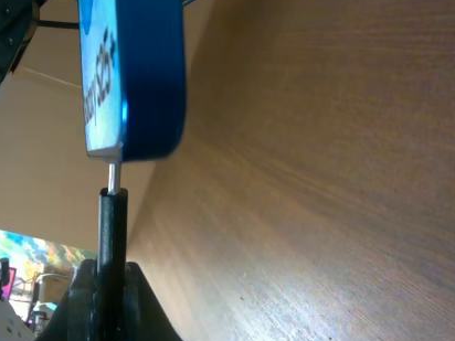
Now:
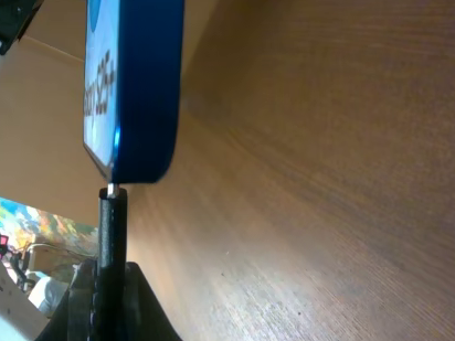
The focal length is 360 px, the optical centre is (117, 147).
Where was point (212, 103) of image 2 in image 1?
[213, 119]
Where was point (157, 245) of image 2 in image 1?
[169, 270]
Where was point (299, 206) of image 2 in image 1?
[317, 222]
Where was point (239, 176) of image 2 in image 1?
[248, 192]
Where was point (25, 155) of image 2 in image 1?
[28, 185]
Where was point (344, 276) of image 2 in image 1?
[374, 295]
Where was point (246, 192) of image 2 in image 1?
[258, 209]
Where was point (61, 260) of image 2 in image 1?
hidden
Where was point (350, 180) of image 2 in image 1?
[368, 190]
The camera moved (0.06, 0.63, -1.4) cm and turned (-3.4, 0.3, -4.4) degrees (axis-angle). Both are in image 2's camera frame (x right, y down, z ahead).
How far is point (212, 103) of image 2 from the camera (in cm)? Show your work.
Same point in image 1: (213, 119)
Lens distortion: small
With the camera's turn undone = (213, 119) rotated by (3.4, -0.3, 4.4) degrees = (214, 105)
Shift in x = 214 - 212 = 2 px, too small to triangulate
Depth by eye ~ 67.7 cm
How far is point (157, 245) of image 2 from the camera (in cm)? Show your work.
Same point in image 1: (169, 270)
Lens distortion: small
With the camera's turn undone = (169, 270) rotated by (3.4, -0.3, 4.4) degrees = (158, 250)
Shift in y = 250 - 245 = 5 px, too small to triangulate
Depth by eye ~ 69.4 cm
